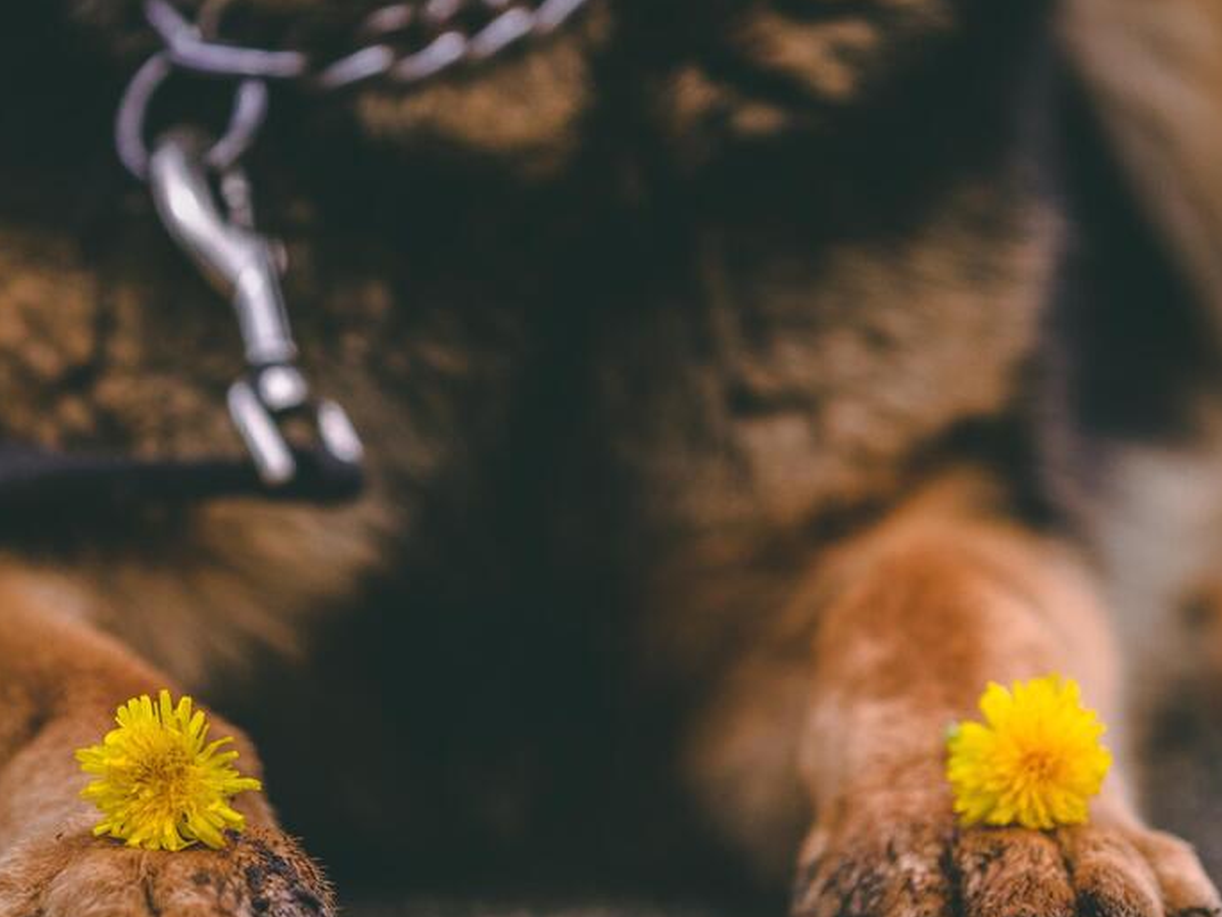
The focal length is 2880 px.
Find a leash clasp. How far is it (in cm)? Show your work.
Location: (250, 304)
Edges: (175, 129), (325, 464)
Apparent size = sqrt((325 - 175)^2 + (464 - 129)^2) = 367 px
True size ≈ 7.9 cm
Depth = focal length * true size / apparent size = 2880 * 7.9 / 367 = 62.0 cm
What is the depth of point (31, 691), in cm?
58.8
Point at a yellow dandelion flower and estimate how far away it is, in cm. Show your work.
Location: (163, 778)
Edges: (107, 734), (241, 828)
Apparent size = sqrt((241 - 107)^2 + (828 - 734)^2) = 164 px
True size ≈ 2.9 cm
Depth = focal length * true size / apparent size = 2880 * 2.9 / 164 = 50.9 cm
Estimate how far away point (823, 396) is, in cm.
70.8
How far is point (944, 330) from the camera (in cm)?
71.5
